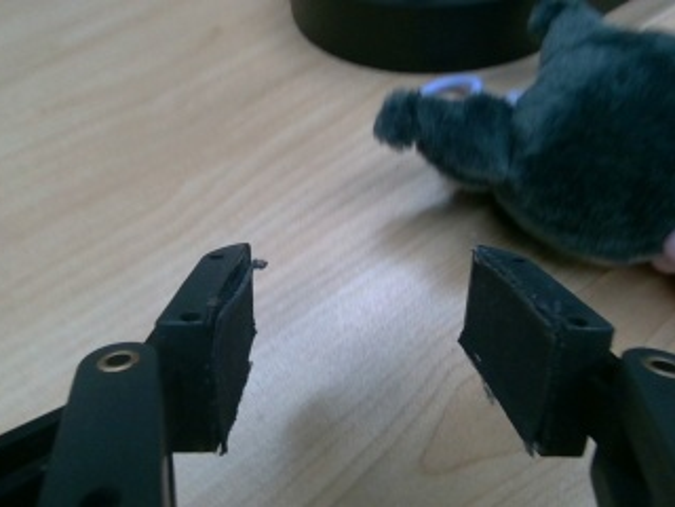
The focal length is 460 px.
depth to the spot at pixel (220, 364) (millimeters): 74
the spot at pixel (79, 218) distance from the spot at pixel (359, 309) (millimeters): 117
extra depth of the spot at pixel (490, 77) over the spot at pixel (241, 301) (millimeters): 107
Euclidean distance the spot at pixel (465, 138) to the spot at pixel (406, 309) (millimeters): 52
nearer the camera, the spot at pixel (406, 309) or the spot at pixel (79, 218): spot at pixel (406, 309)
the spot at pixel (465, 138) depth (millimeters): 127
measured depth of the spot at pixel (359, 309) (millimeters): 140
